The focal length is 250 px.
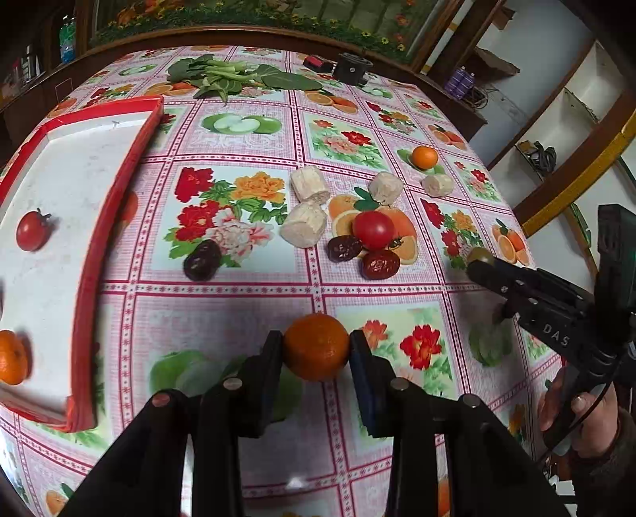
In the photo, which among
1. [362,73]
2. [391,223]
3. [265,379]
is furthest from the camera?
[362,73]

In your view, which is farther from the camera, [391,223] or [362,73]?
[362,73]

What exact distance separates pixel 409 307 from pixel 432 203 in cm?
14.8

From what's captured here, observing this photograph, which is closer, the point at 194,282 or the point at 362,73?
the point at 194,282

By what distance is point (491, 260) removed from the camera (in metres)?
0.168

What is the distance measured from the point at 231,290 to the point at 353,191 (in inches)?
5.65

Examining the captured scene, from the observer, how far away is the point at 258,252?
15.9 cm

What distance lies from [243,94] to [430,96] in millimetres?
1289

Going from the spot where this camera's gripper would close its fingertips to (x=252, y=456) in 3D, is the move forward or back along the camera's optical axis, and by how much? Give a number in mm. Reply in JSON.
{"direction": "back", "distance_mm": 28}

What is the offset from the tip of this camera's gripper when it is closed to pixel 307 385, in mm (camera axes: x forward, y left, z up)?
(1, 4, -30)

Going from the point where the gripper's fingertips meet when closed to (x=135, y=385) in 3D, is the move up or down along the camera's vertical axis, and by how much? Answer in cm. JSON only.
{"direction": "down", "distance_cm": 2.8}

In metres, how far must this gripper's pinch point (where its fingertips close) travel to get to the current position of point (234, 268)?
0.066

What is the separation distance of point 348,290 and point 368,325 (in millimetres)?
27

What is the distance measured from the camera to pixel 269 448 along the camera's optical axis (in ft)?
0.353

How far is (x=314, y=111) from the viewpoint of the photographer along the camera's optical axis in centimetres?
26.8

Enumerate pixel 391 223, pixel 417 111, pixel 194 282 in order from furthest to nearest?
pixel 417 111 > pixel 391 223 > pixel 194 282

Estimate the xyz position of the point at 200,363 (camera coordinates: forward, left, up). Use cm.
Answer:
(11.8, 6.3, -5.0)

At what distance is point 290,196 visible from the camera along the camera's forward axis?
0.189 meters

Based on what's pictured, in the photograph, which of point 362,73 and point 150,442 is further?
point 362,73

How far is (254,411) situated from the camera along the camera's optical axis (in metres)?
0.070

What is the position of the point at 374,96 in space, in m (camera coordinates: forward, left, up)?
(0.380, -0.118, 0.352)

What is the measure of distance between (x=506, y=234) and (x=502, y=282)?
208 mm

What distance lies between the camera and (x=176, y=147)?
0.179m

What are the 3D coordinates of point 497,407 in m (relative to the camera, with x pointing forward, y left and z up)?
(0.160, -0.176, -0.128)

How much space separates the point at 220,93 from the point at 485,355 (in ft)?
1.369

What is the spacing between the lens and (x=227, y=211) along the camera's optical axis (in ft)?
0.544

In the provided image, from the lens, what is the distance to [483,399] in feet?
0.524
